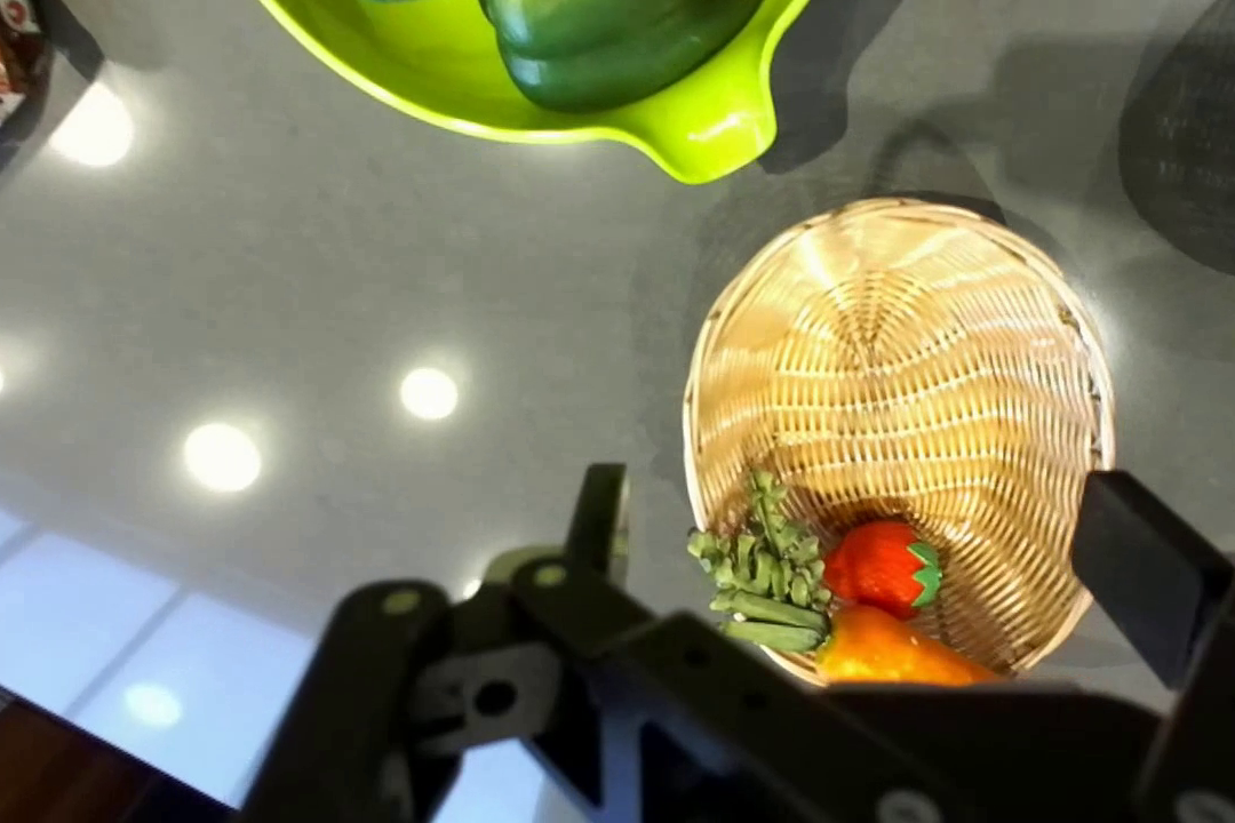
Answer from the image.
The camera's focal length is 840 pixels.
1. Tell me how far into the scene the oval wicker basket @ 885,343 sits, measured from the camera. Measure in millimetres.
351 millimetres
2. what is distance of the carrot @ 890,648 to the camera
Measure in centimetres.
33.4 centimetres
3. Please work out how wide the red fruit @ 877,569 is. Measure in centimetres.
4.7 centimetres
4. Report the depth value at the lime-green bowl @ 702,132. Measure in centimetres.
25.0 centimetres
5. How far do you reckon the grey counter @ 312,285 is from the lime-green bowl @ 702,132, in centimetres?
20.9 centimetres
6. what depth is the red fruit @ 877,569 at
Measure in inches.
14.0 inches
